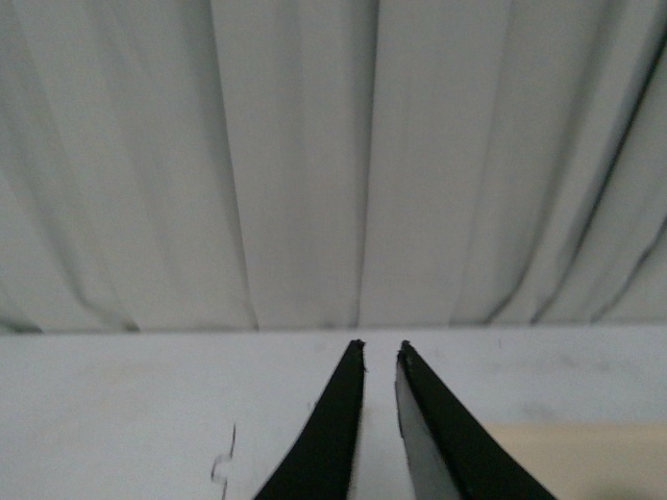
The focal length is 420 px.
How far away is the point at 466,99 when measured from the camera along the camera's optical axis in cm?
33.0

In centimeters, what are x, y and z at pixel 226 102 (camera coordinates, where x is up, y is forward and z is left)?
(12.1, 32.6, 8.4)

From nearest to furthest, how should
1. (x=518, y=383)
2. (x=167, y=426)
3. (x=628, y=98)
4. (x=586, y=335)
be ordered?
(x=628, y=98) → (x=167, y=426) → (x=518, y=383) → (x=586, y=335)

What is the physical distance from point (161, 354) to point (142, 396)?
5.9 cm

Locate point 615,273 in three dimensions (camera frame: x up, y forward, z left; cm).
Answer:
(-1.9, 44.4, -30.4)

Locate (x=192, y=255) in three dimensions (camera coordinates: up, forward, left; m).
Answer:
(0.000, 0.420, 0.142)

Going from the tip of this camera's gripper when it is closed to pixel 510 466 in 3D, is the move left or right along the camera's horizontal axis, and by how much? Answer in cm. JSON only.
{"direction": "right", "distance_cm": 1.8}

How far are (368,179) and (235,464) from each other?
276 mm

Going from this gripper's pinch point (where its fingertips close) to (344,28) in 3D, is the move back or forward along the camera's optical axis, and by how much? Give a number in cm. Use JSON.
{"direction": "forward", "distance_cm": 19.9}

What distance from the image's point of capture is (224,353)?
0.47m

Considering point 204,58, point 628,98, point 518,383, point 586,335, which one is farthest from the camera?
point 586,335

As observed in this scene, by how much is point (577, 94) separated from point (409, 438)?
356mm

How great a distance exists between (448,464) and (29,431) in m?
0.47

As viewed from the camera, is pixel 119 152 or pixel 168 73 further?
pixel 119 152

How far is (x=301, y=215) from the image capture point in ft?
1.28

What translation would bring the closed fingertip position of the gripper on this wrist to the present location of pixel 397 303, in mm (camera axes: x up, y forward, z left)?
(-32, 368, -64)

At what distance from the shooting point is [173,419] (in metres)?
0.40

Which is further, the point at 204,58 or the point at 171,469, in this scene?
the point at 171,469

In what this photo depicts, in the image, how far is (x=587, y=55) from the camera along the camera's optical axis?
0.32 meters

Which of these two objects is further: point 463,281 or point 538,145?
point 463,281

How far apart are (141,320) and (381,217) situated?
1.008ft

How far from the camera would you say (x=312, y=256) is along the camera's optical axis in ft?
1.39

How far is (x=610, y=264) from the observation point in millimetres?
433

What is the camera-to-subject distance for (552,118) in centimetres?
35.1

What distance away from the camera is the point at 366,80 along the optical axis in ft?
1.08

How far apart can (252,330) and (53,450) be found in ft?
0.73

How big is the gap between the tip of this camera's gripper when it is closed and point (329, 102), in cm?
27.1
